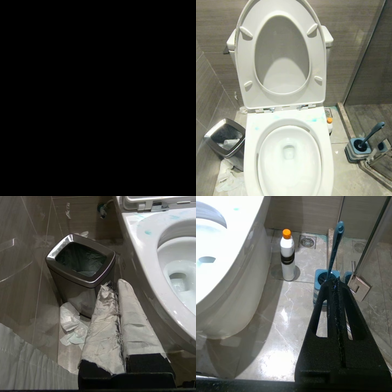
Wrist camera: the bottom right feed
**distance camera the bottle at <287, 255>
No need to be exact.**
~77 centimetres.

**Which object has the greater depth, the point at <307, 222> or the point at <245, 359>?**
The point at <307, 222>.

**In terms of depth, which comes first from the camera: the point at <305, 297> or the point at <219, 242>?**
The point at <219, 242>.

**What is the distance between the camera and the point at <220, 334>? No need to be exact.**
~75 centimetres.

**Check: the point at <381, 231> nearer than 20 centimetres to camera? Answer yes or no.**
No.

